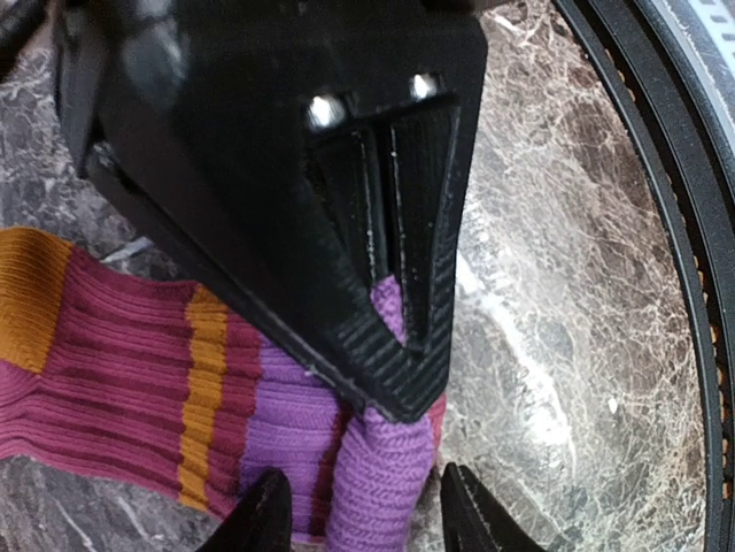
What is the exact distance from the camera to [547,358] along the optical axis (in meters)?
0.105

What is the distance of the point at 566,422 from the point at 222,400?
0.100 metres

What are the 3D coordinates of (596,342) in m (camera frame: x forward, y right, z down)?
(0.105, 0.073, 0.020)

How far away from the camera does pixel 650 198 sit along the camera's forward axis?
0.107 metres

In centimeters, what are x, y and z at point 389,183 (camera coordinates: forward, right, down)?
(7.7, 0.6, -1.9)

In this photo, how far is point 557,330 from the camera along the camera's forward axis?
0.105 m

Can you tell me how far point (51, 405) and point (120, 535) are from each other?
0.054 meters

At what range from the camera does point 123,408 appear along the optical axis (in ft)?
0.322

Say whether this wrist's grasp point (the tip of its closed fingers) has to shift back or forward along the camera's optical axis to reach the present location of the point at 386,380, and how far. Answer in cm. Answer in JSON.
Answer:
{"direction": "back", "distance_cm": 2.4}

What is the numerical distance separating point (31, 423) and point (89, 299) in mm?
50

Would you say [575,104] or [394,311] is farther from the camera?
[575,104]

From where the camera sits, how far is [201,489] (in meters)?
0.094

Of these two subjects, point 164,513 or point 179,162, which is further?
point 164,513

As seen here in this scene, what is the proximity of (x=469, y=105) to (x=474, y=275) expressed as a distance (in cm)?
5.3

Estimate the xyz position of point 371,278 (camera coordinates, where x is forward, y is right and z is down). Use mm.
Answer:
(82, 3, 0)

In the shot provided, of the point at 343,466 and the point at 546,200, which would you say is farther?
the point at 546,200

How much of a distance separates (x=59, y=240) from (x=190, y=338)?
5.8 centimetres

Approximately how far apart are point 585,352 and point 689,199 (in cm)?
7.4

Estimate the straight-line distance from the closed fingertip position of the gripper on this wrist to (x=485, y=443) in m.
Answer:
0.037

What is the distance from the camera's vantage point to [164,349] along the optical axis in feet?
0.327

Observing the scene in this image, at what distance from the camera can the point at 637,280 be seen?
0.346ft

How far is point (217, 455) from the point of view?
0.094 metres

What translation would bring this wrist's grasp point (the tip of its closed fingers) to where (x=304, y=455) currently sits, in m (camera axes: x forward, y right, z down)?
(0.003, -0.016, -0.008)

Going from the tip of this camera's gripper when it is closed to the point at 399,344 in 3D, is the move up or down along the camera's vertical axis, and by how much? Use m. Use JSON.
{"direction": "up", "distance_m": 0.042}

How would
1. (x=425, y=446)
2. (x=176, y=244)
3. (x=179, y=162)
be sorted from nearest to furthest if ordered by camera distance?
1. (x=179, y=162)
2. (x=176, y=244)
3. (x=425, y=446)

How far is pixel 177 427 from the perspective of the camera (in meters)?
0.098

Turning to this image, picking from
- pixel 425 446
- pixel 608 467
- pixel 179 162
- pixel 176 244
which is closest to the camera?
pixel 179 162
